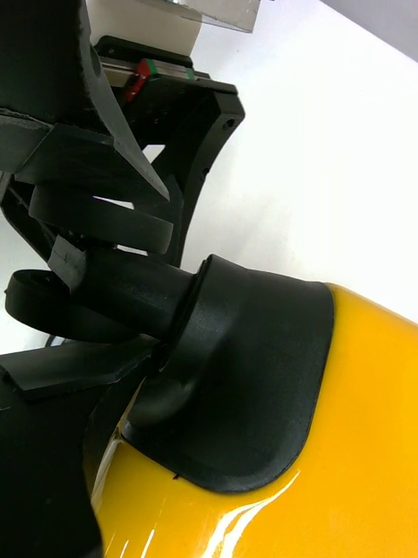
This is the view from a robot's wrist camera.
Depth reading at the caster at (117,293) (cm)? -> 11.5
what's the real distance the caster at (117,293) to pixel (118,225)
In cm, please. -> 2.5
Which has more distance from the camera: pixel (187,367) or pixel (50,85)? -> pixel (187,367)
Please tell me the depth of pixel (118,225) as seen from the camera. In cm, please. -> 12.2
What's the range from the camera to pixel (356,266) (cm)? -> 38.3
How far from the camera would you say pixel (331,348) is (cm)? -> 10.5
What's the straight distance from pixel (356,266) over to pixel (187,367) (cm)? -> 32.8
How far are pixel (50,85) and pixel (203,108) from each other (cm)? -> 13.3
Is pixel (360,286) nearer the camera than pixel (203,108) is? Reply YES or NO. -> NO
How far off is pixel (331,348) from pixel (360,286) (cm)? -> 30.2
